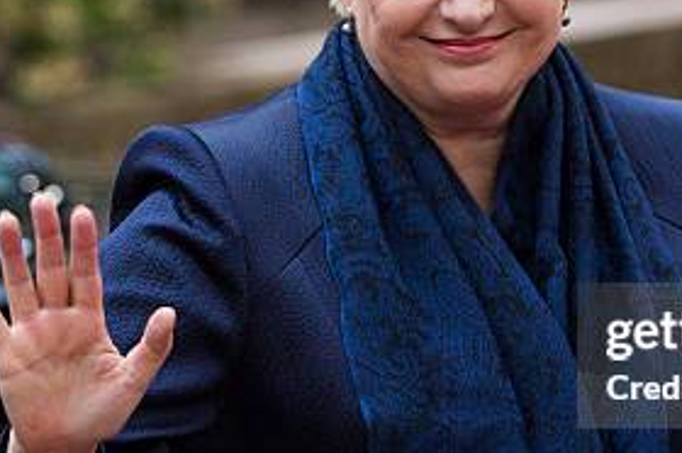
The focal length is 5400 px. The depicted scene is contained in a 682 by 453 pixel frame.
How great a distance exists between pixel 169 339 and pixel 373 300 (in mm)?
273

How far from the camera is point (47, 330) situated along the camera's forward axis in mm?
4380

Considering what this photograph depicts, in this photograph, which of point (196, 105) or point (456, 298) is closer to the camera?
point (456, 298)

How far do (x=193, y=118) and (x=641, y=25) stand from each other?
2.99 meters

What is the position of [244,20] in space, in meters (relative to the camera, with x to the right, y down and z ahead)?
(-0.44, -0.94, 24.74)

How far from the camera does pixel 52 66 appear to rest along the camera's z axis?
16.8 meters

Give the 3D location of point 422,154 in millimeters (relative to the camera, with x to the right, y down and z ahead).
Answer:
(72, -64, 4784)

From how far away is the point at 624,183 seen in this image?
490 centimetres

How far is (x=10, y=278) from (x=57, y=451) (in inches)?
5.8

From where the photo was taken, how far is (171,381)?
4.57 metres

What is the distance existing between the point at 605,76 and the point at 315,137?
15.1 meters

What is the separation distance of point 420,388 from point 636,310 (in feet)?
0.90

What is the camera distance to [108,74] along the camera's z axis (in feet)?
57.9

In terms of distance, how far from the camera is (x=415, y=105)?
4864mm

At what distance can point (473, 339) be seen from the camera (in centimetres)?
460

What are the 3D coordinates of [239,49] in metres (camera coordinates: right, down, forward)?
(-0.36, -0.64, 19.48)

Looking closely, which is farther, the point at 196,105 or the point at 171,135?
the point at 196,105

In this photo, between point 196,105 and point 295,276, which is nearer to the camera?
point 295,276

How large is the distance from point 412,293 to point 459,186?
15 centimetres

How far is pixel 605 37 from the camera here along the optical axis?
786 inches

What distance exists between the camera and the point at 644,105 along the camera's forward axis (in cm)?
516
